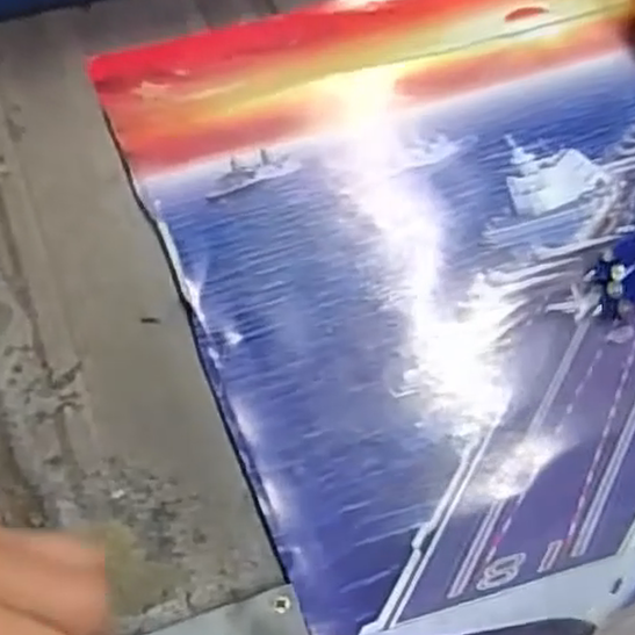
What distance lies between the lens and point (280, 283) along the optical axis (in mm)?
398

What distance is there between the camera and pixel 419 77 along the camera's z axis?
0.481 metres

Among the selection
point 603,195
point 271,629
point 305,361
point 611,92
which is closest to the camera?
point 271,629

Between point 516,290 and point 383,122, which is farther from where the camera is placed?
point 383,122

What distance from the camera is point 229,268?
0.404 metres

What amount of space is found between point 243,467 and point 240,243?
0.124 meters

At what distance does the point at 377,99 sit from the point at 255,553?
0.887 feet

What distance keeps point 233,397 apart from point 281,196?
0.123 metres

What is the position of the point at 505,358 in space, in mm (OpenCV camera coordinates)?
(88, 19, 369)

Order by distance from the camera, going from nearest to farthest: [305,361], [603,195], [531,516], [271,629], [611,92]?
[271,629] → [531,516] → [305,361] → [603,195] → [611,92]

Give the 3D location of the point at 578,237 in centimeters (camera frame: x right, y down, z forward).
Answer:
(13.4, -4.1, 40.9)

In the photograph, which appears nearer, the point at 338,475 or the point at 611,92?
the point at 338,475

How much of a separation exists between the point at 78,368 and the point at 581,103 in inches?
12.23

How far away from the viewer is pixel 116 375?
375mm

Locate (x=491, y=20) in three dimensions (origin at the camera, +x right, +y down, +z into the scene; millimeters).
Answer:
(106, -177, 506)

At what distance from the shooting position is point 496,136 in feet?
1.495

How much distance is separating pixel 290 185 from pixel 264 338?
9.7 centimetres

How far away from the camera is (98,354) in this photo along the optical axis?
381mm

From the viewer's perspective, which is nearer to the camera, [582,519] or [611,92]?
[582,519]

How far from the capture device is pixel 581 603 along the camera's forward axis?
0.973ft

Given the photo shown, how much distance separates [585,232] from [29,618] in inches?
12.24

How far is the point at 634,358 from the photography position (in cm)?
36.5

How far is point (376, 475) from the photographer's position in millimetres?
335
